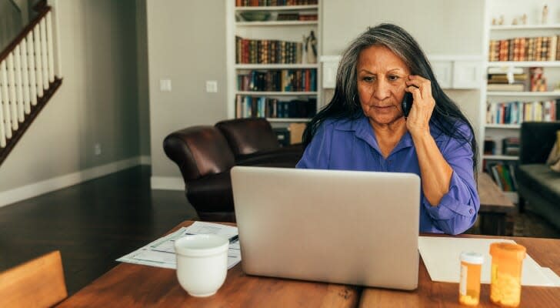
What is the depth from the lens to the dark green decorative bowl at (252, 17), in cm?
578.5
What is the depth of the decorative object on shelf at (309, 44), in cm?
580.5
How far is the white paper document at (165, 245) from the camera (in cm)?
123.1
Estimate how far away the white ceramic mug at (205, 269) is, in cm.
92.5
